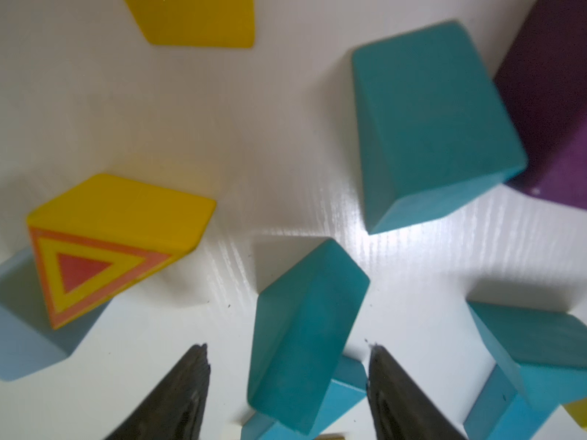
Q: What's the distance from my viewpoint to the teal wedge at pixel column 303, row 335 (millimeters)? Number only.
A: 82
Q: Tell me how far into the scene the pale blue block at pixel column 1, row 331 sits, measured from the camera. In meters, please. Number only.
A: 0.067
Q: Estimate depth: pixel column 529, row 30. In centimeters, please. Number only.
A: 6.4
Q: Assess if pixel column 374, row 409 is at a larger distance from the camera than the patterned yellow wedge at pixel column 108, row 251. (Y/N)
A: Y
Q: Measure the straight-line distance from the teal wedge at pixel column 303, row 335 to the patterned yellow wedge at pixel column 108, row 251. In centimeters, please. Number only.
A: 6.1
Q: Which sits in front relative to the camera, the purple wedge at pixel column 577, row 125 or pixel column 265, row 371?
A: purple wedge at pixel column 577, row 125
